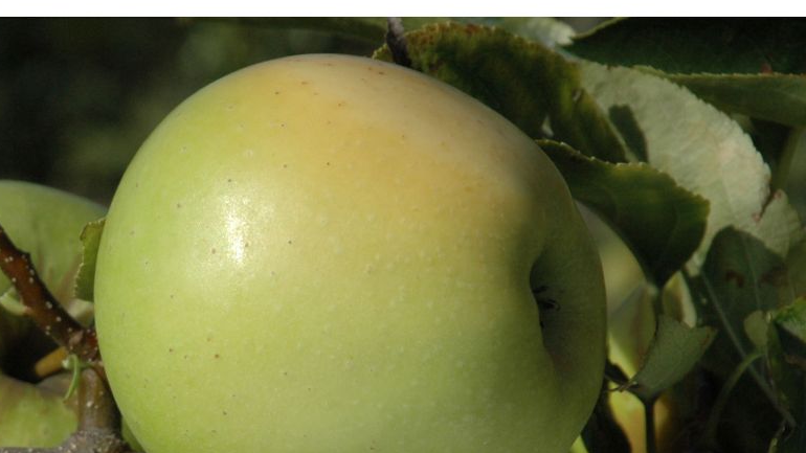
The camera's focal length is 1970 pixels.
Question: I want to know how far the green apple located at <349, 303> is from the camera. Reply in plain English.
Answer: The camera is 28.3cm from the green apple located at <349, 303>.

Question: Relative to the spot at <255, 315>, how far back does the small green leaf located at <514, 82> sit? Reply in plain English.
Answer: 5.1cm farther.

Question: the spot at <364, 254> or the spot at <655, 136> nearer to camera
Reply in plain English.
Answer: Pretty sure it's the spot at <364, 254>.

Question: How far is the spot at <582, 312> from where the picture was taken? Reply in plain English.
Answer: It's 30.6cm away.

